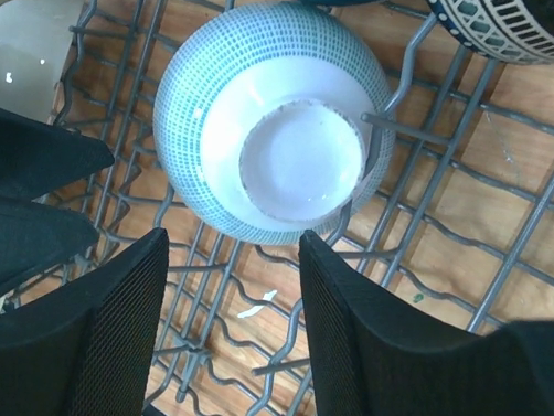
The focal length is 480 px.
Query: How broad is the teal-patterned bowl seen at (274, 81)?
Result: Around 98 mm.
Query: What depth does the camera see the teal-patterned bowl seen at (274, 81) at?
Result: Around 172 mm.
